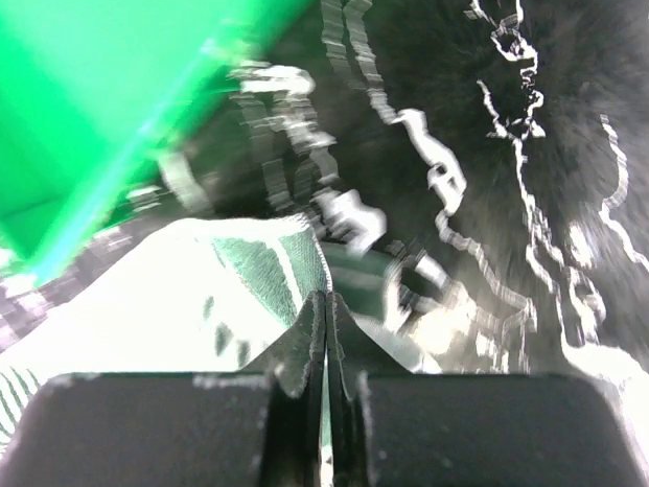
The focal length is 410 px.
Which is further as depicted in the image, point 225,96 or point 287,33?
point 225,96

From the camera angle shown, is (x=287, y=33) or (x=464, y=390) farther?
(x=287, y=33)

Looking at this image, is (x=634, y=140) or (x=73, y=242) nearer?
(x=634, y=140)

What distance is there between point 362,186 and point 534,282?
0.096 m

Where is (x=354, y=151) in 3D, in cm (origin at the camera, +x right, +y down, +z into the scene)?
(1.5, -4.6, 20.5)

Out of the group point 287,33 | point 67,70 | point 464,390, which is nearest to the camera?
point 464,390

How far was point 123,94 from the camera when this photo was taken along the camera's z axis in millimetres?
247

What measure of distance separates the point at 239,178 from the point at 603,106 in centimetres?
17.9

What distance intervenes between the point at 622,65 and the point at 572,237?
0.071 meters

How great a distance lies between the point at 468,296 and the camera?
0.693ft

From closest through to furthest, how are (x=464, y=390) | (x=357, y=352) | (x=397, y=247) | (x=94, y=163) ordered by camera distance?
(x=464, y=390) < (x=357, y=352) < (x=397, y=247) < (x=94, y=163)

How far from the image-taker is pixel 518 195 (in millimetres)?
182

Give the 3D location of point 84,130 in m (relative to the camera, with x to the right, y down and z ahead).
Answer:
(-0.159, -0.075, 0.272)

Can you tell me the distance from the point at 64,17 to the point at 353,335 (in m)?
0.265

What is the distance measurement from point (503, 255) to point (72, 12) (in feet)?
0.899

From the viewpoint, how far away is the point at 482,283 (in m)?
0.206

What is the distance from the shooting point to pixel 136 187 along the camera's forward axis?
0.276 metres

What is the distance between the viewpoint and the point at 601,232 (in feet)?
0.572

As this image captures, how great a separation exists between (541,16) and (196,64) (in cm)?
13.1

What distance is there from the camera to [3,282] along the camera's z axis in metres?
0.404

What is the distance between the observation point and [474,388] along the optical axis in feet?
0.108

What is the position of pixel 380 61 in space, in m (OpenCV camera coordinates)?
(0.025, -0.082, 0.183)

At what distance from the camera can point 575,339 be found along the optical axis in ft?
0.649
